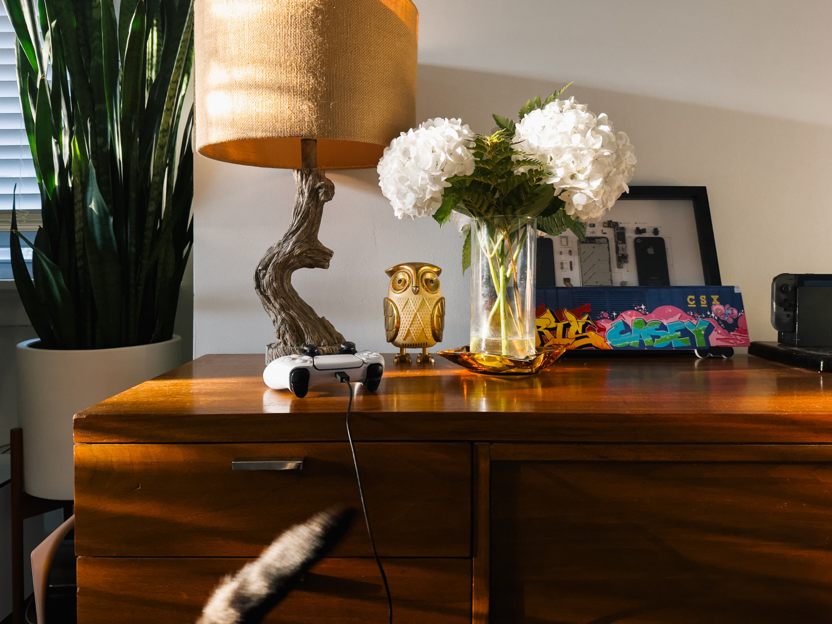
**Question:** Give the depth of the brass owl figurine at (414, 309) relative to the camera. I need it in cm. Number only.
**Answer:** 105.6

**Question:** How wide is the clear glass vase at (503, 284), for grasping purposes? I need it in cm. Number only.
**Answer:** 8.8

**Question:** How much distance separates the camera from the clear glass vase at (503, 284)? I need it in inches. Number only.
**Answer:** 37.7

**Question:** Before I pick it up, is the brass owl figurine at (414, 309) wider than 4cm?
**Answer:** yes

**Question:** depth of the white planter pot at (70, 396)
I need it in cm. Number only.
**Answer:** 116.5

